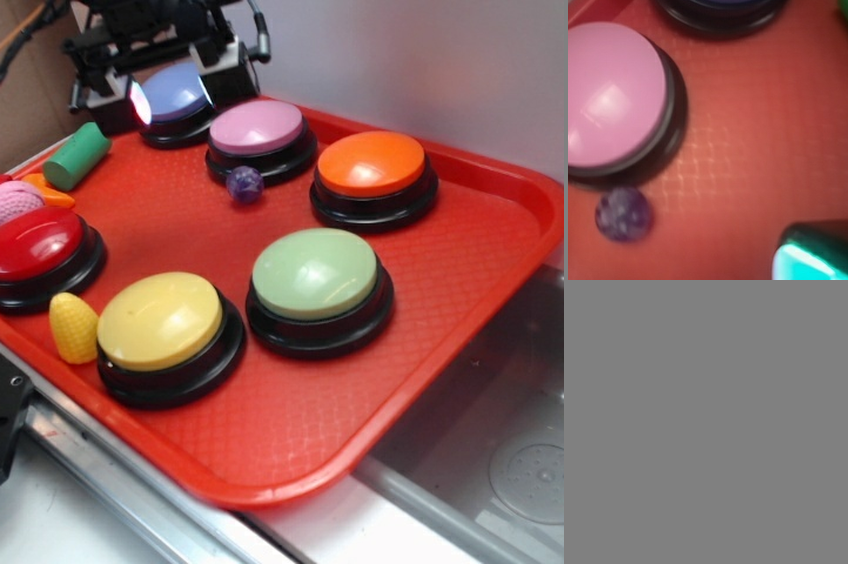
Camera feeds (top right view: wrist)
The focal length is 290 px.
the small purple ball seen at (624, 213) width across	2.6 cm.
